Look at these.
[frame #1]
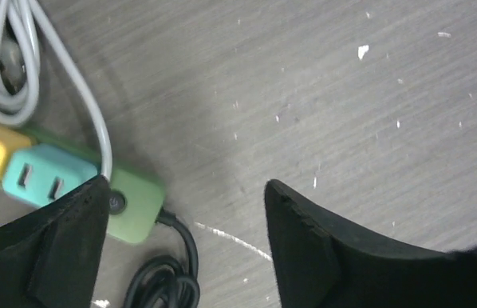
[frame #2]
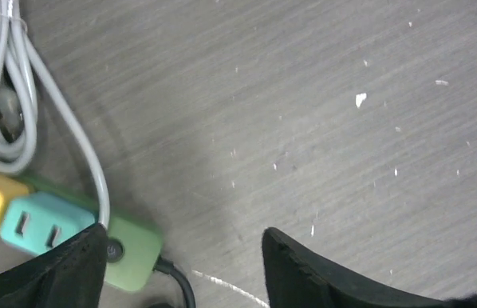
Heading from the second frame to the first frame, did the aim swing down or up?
down
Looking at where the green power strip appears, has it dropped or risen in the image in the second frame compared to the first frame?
dropped
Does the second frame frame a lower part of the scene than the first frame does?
no
